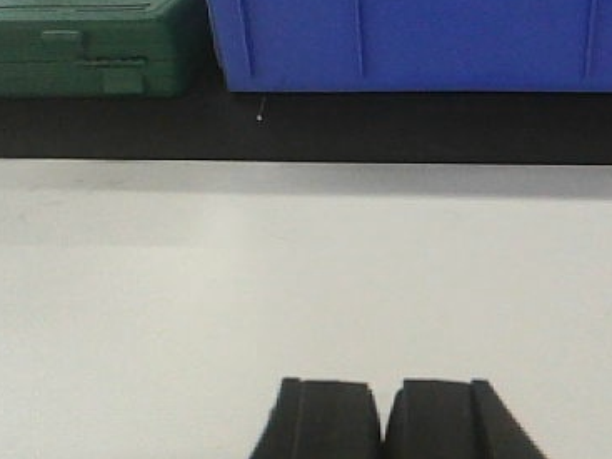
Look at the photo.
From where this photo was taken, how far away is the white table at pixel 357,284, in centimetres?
52.3 centimetres.

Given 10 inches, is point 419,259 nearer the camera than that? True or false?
False.

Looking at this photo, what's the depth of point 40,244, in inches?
24.1 inches.

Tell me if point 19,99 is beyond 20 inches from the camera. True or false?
True.

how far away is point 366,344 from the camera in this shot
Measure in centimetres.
46.8 centimetres.

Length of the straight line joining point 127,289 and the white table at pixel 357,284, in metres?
0.147 metres.

